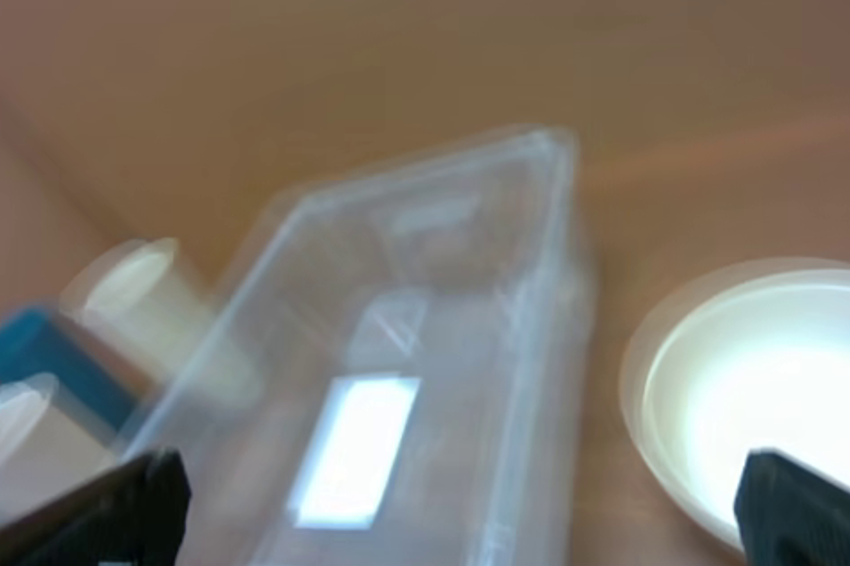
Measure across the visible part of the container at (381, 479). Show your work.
Physical span ~ 29.4 cm
Opposite edges: (190, 361), (581, 361)
Span in pixels = 581 - 190 = 391 px
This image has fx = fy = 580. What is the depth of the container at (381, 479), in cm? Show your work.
Distance = focal length * physical span / span in pixels = 580 * 29.4 / 391 = 43.6 cm
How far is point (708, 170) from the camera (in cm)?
55.5
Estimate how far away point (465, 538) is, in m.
0.376
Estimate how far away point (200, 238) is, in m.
0.918
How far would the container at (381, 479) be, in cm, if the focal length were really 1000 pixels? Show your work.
Distance = focal length * physical span / span in pixels = 1000 * 29.4 / 391 = 75.2 cm
